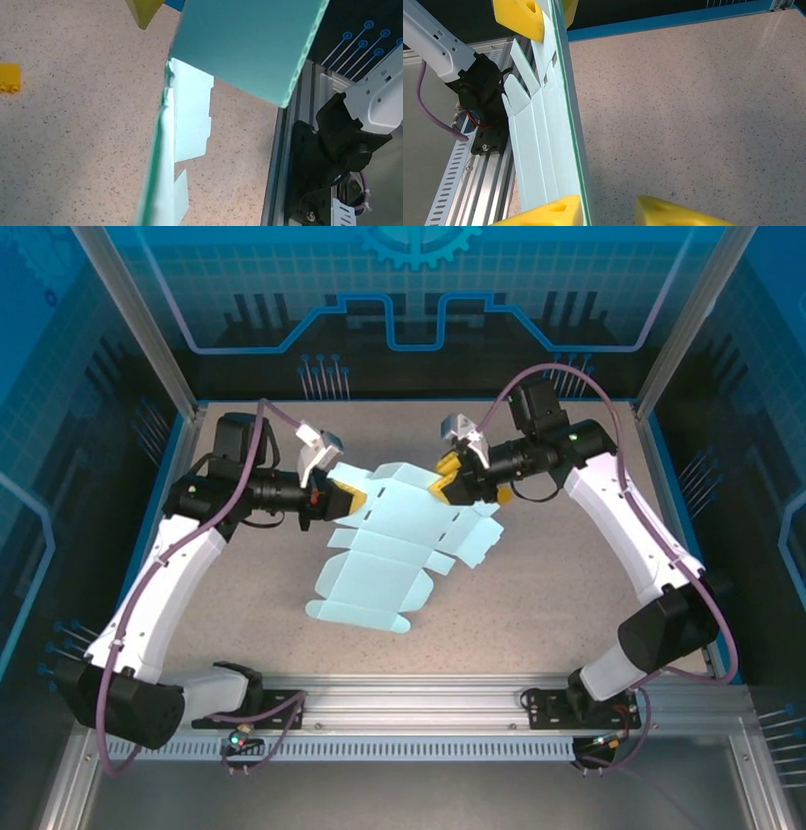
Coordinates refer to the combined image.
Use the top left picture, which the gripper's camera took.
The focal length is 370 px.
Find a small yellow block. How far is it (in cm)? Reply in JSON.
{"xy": [8, 77], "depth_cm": 49.5}
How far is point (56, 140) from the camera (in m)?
0.478
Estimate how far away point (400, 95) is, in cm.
42.4
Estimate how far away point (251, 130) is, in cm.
60.6
